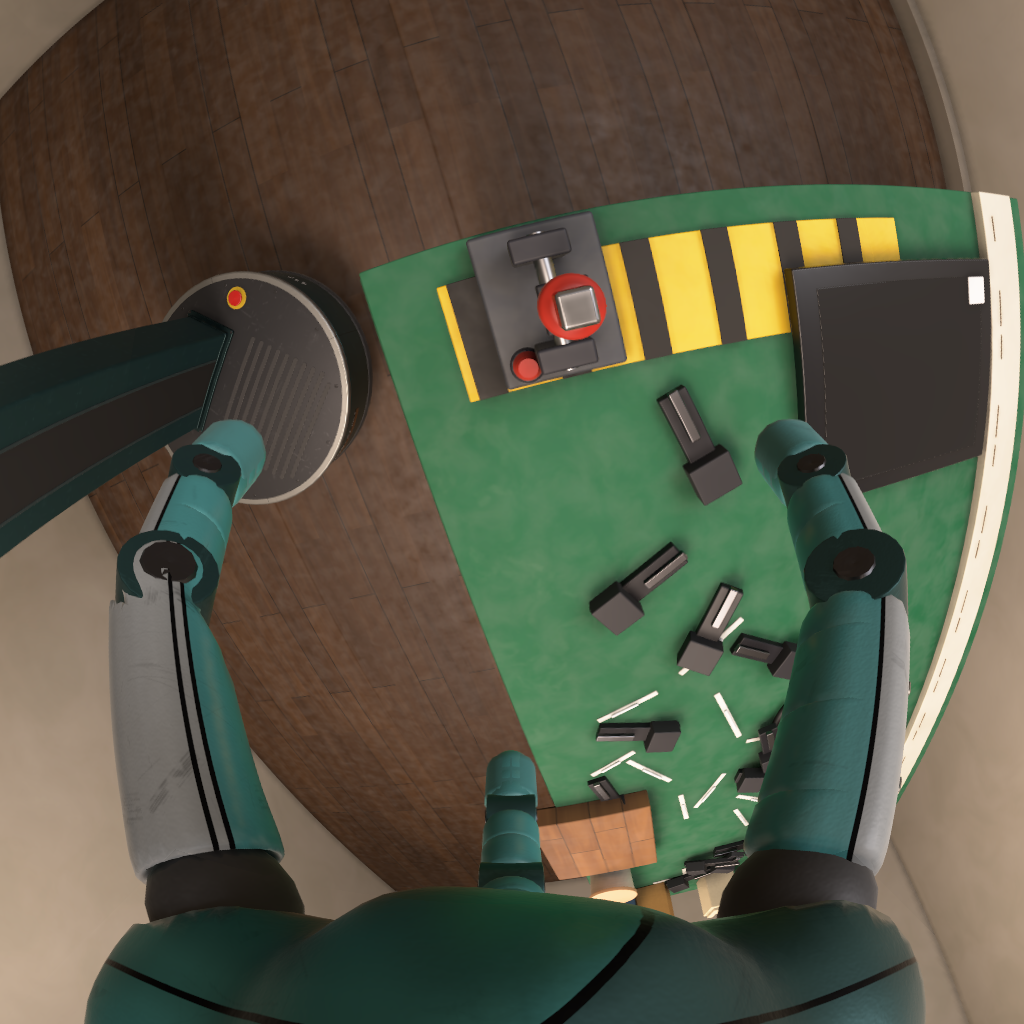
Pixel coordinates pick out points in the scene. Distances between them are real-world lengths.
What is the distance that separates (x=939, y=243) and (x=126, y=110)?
1.88 m

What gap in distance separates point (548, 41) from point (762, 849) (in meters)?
1.39

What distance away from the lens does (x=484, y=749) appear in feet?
5.85

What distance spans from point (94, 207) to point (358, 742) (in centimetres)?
211.4

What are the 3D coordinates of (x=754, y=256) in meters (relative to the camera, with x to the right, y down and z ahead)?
(0.246, -0.259, 0.420)

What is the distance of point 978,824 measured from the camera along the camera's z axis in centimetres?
112.8

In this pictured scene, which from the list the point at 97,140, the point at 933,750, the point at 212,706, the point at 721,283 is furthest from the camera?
the point at 933,750

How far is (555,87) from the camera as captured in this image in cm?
87.0

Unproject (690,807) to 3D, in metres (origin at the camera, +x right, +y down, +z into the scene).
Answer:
(0.355, 0.587, 0.829)

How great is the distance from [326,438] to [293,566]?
1.976ft

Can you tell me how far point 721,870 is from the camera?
91.7 centimetres

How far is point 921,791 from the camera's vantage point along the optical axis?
160.3cm

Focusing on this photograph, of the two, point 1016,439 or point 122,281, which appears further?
point 122,281

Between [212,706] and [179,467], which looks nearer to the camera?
[212,706]

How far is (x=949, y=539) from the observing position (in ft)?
1.87

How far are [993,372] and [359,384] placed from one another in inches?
45.64

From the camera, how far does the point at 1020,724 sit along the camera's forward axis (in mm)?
988

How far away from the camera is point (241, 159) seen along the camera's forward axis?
3.001 ft

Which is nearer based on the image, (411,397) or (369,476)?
(411,397)

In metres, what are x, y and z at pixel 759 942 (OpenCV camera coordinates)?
(0.022, 0.038, 0.028)

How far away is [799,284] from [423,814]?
2.41 m

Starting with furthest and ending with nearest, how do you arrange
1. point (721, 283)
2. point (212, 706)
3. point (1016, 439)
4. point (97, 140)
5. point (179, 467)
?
1. point (97, 140)
2. point (1016, 439)
3. point (721, 283)
4. point (179, 467)
5. point (212, 706)

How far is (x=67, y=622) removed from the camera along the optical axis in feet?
3.65
